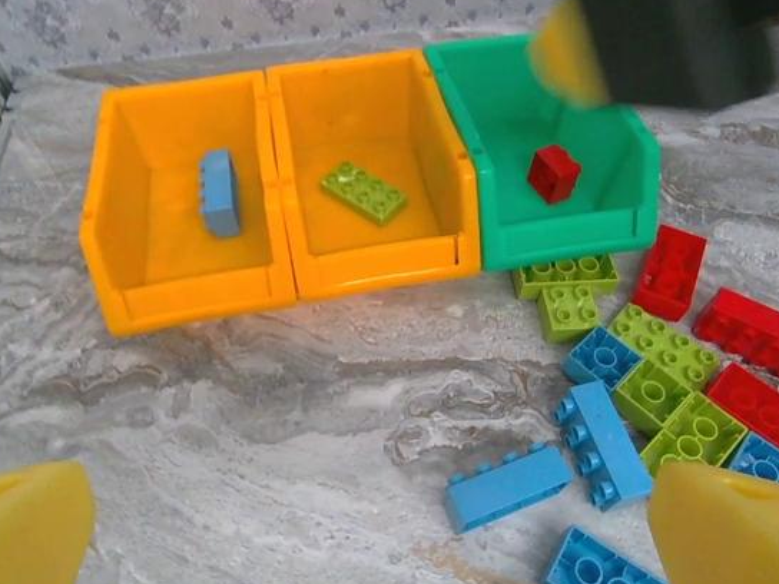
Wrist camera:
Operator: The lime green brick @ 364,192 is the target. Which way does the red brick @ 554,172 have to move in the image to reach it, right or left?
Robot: Left
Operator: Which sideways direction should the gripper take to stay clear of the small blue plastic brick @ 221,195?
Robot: Right
